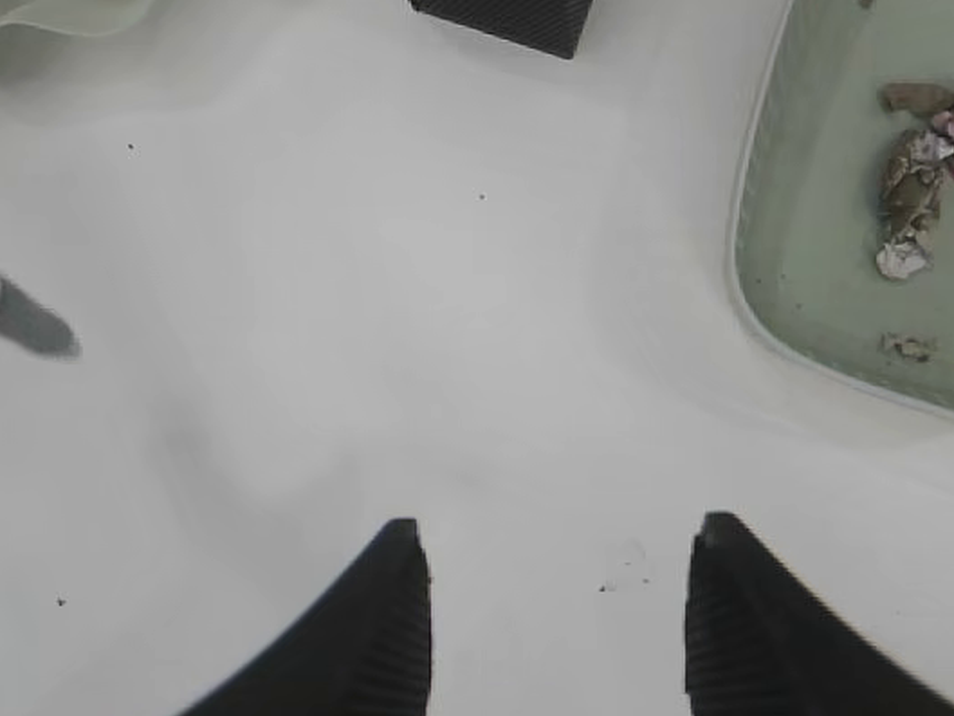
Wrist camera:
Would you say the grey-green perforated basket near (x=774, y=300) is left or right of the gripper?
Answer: right
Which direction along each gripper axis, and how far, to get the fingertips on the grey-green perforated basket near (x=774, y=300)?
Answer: right by 92 mm, down by 53 mm, forward by 227 mm
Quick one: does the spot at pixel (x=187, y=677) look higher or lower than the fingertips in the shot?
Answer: lower
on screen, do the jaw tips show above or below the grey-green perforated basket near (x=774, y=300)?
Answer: below
